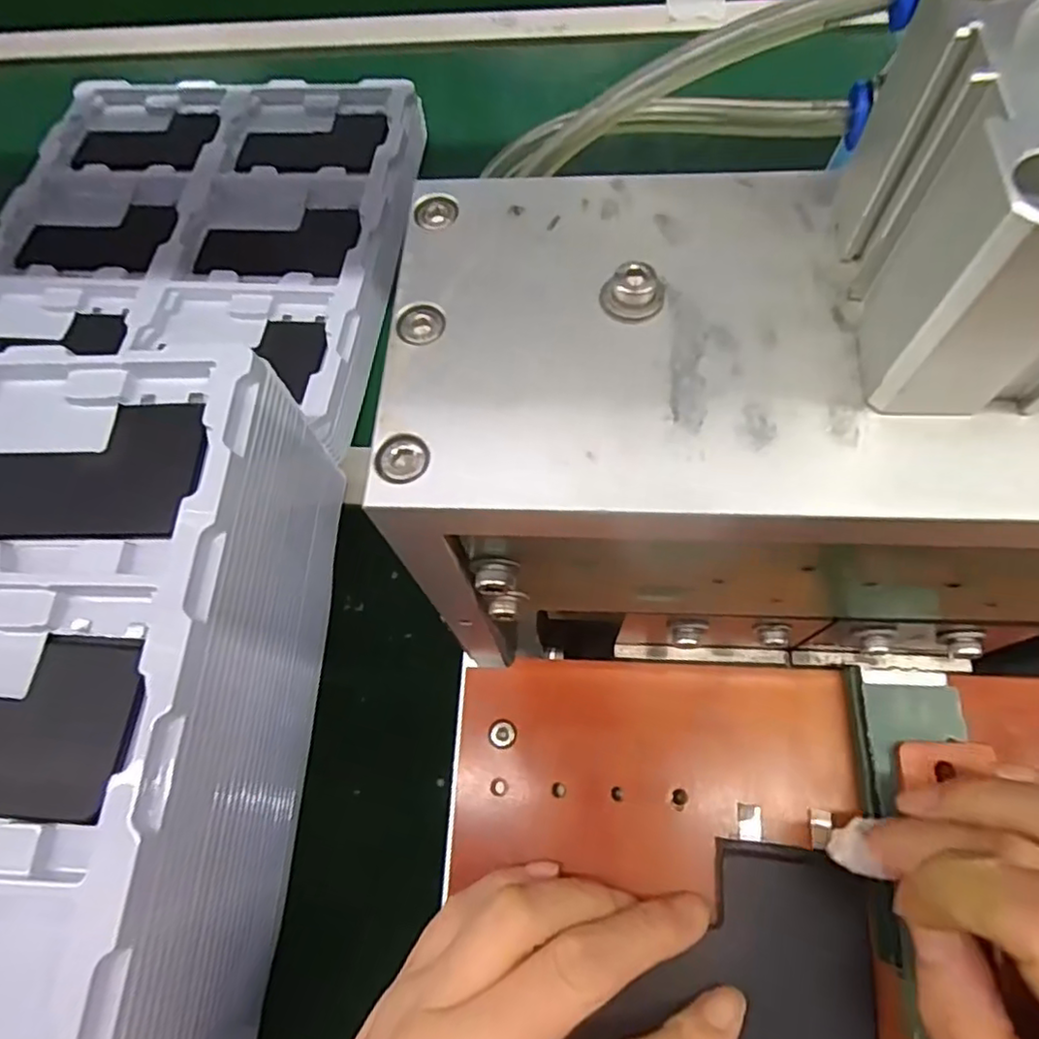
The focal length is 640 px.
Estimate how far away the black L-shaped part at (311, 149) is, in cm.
48.2
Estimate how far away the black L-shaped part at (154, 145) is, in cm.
49.6
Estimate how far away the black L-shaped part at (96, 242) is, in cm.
45.4
